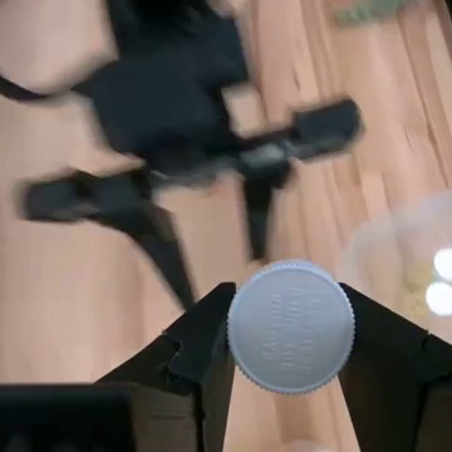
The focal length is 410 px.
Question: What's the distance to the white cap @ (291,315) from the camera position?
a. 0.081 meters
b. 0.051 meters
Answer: a.

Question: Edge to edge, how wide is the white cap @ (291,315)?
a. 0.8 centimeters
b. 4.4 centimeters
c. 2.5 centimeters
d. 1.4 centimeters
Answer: c.

